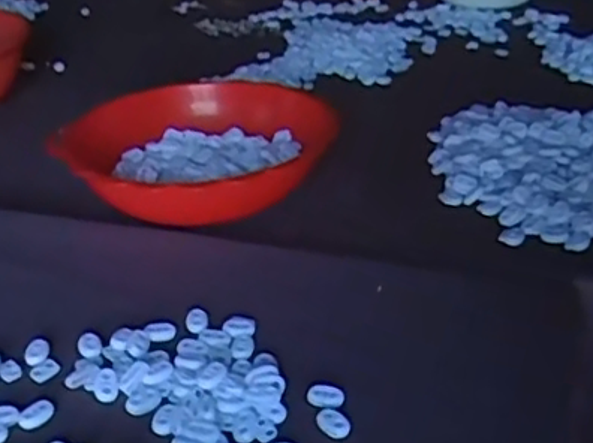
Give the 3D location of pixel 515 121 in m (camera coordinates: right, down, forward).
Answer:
(0.221, -0.100, 0.844)

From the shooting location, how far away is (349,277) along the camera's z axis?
2.108 ft

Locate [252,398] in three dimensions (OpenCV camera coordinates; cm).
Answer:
(-2.7, 10.8, 51.0)

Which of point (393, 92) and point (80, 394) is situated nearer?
point (80, 394)

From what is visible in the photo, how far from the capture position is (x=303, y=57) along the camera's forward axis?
1121 mm

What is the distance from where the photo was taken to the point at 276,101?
81.0cm

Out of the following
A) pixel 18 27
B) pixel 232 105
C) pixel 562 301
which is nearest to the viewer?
pixel 562 301

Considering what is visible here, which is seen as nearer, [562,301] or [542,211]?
[562,301]

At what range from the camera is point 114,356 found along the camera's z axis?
55.4 centimetres

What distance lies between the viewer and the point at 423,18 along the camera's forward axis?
1.263 meters

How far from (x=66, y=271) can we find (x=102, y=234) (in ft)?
0.205

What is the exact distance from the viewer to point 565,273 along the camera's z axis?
25.93 inches

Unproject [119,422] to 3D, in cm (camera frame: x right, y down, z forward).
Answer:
(-10.8, 12.3, 50.9)

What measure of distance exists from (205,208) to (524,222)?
0.269 m

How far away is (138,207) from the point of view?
68.9cm

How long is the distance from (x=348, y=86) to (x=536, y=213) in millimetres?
415

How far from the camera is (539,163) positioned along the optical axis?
0.783 metres

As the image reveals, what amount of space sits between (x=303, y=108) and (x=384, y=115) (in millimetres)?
262

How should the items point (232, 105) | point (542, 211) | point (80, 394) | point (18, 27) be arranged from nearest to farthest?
point (80, 394)
point (542, 211)
point (232, 105)
point (18, 27)

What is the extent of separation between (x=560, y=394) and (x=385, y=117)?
52.2 cm

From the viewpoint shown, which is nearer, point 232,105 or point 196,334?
point 196,334

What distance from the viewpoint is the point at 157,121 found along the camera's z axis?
0.843 m

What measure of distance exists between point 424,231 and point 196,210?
7.42 inches
